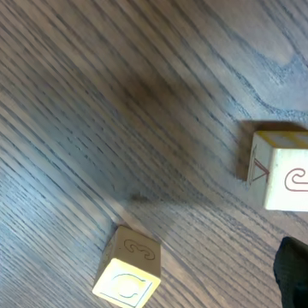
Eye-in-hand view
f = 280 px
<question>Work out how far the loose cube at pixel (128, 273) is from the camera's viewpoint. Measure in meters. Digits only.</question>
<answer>0.149</answer>
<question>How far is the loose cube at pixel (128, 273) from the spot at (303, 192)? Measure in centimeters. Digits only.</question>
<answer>9.5</answer>
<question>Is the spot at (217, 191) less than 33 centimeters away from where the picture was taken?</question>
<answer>Yes</answer>
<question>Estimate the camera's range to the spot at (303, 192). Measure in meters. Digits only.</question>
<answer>0.131</answer>
